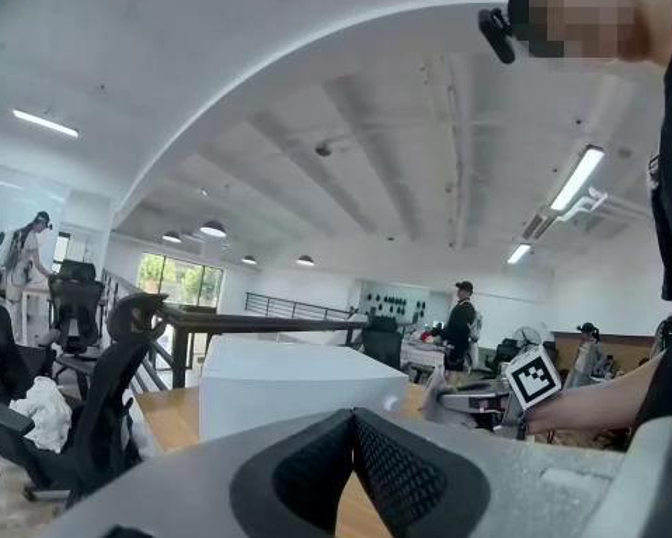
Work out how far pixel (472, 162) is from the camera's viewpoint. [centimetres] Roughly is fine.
267 cm
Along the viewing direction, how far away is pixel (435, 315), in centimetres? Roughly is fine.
516 cm
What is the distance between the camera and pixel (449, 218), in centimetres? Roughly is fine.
423 cm
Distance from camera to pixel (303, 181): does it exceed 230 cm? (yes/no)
Yes
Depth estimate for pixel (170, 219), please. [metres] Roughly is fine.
5.84 m
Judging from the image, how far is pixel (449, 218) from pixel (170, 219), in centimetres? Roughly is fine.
780 cm
